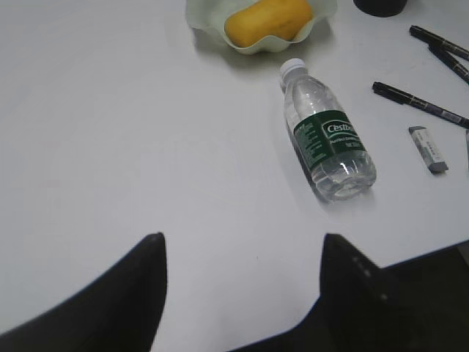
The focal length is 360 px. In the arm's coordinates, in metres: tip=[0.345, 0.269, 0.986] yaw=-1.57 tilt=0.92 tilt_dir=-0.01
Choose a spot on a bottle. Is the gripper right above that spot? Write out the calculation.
Bottle: pixel (339, 164)
Going straight down, the gripper lands at: (230, 336)
Gap right in the image: about 0.099 m
Gap up in the image: about 0.142 m
Image right, in the arm's axes = (cos(yaw), sin(yaw)) = (cos(-1.57), sin(-1.57)) = (0.001, -1.000)
Image up, in the arm's axes = (-sin(yaw), cos(yaw)) = (1.000, 0.001)
Move = gap right * image right + gap up * image up = 0.099 * (0.001, -1.000) + 0.142 * (1.000, 0.001) = (0.142, -0.099) m
New position = tip + move = (0.345, 0.269) + (0.142, -0.099) = (0.487, 0.170) m
Length of the move = sqrt(0.142^2 + (-0.099)^2) = 0.173 m
Lined up (within 0.02 m)? 0.173 >= 0.02, so no
